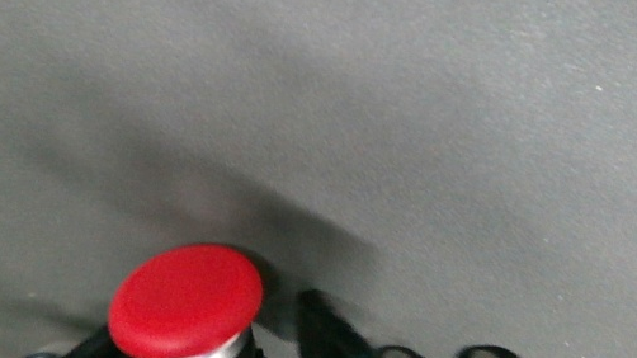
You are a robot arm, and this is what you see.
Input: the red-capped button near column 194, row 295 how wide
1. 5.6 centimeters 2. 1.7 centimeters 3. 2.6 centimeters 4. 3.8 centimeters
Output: 4. 3.8 centimeters
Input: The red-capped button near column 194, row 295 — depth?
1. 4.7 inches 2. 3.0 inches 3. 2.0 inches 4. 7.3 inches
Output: 1. 4.7 inches
